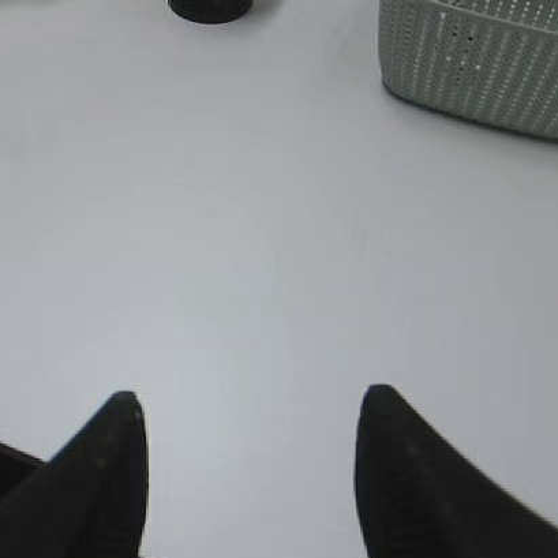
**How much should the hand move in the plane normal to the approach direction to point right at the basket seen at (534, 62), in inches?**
7.3 inches to the right; 1.3 inches up

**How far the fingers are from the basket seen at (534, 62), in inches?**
15.8 inches

